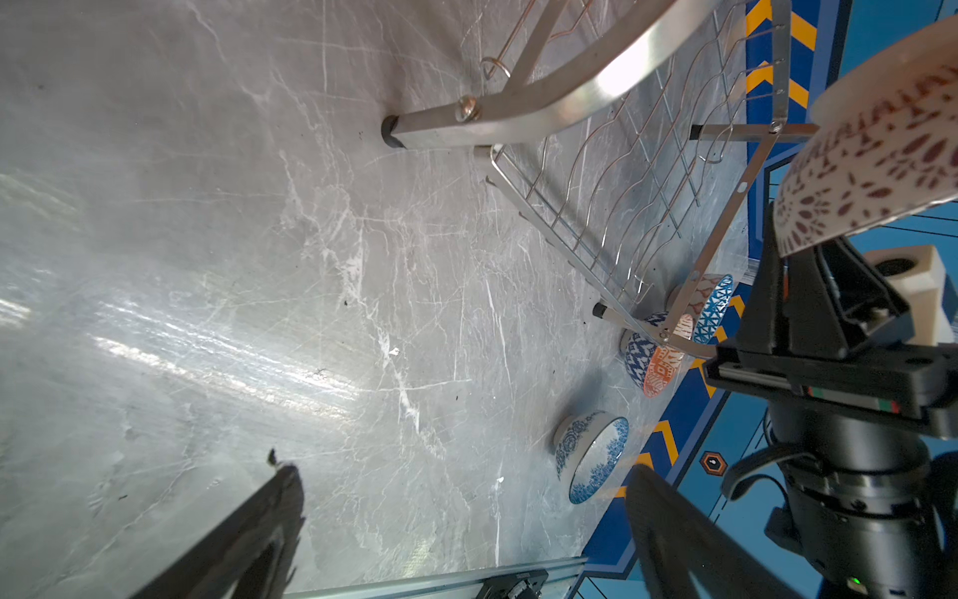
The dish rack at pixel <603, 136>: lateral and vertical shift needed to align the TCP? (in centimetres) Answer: Right 13.0cm / up 7.1cm.
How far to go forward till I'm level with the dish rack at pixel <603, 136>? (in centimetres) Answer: 27.3cm.
